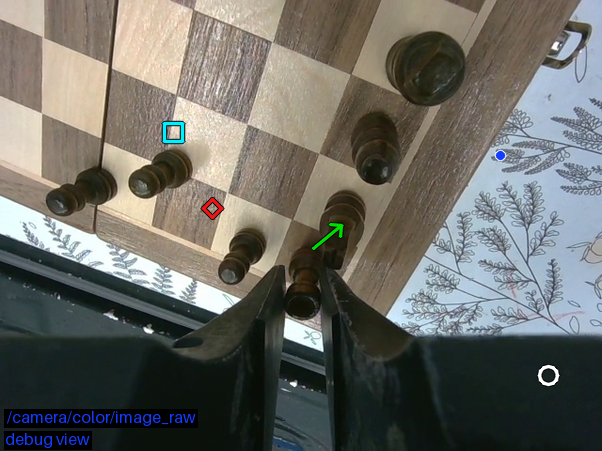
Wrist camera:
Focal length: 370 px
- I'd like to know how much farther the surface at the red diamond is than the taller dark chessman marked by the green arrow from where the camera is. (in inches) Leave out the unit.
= 1.6
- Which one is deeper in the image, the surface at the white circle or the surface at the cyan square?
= surface at the cyan square
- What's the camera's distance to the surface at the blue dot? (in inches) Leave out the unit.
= 6.1
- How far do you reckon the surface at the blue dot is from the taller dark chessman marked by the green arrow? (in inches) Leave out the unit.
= 3.3
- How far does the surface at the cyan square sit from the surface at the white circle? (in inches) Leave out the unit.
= 5.8
